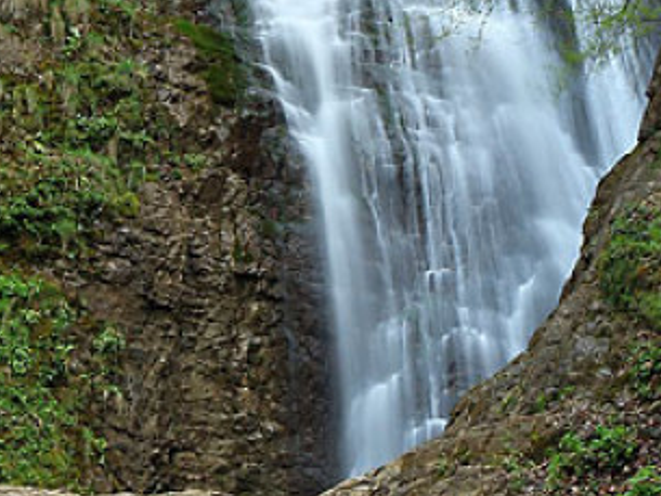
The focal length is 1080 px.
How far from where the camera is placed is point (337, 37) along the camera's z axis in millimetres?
16375

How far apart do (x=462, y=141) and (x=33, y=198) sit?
609cm

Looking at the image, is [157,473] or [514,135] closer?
[157,473]

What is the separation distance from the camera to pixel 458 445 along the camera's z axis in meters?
10.1

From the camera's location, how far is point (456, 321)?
13.8 meters

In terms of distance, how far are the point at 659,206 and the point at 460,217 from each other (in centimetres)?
422

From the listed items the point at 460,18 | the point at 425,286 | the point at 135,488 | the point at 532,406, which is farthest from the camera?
the point at 460,18

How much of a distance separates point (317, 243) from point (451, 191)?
2067mm

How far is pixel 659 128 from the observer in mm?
11849

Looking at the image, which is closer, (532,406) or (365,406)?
(532,406)

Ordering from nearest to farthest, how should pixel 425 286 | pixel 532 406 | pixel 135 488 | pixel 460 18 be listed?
pixel 532 406 < pixel 135 488 < pixel 425 286 < pixel 460 18

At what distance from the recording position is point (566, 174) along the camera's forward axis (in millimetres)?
15338

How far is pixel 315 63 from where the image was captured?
15930 millimetres

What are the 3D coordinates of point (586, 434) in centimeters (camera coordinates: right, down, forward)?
(208, 151, 922)

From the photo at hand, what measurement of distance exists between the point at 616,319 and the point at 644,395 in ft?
3.33

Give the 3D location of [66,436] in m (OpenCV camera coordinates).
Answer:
(-2.86, 2.02, 11.62)

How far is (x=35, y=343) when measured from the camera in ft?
39.3

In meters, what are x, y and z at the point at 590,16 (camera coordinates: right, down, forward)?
(2.60, -2.35, 10.97)

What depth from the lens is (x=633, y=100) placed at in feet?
53.3

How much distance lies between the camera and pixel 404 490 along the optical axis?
998 cm

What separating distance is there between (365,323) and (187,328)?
2.27 m

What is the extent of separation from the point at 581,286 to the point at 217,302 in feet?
15.1

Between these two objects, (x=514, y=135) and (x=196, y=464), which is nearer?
(x=196, y=464)
